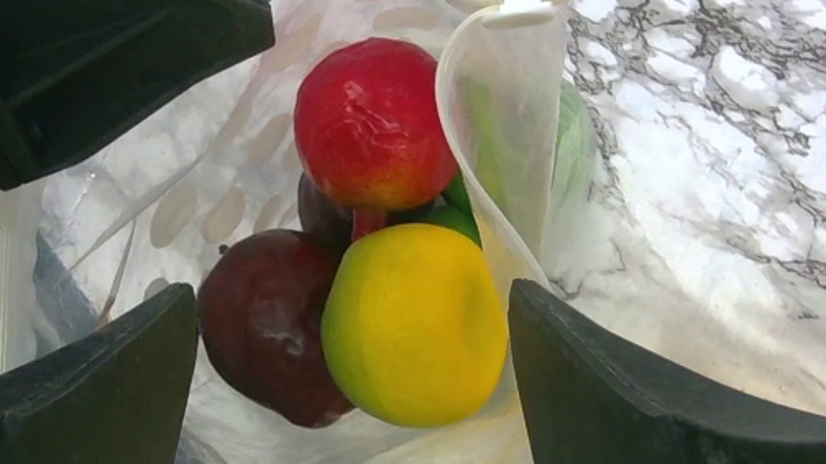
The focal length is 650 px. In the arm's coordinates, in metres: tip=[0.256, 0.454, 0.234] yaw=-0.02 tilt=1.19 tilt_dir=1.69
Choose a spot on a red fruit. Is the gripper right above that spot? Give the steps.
Red fruit: at (370, 141)
Going straight down, the gripper lands at: (429, 328)
Offset right in the image ≈ -0.022 m
Offset up in the image ≈ 0.073 m
Image right, in the arm's axes = (cos(yaw), sin(yaw)) = (cos(-0.02), sin(-0.02)) = (1.000, -0.020)
Image up, in the arm's axes = (-sin(yaw), cos(yaw)) = (0.020, 1.000)
Move = offset right × image right + offset up × image up = -0.022 × (1.000, -0.020) + 0.073 × (0.020, 1.000) = (-0.021, 0.073) m
Goal = tip + move = (0.256, 0.454) + (-0.021, 0.073) = (0.235, 0.527) m
Length of the move = √((-0.021)² + 0.073²) = 0.076 m
Lined up (within 0.02 m)? 0.076 ≥ 0.02, so no
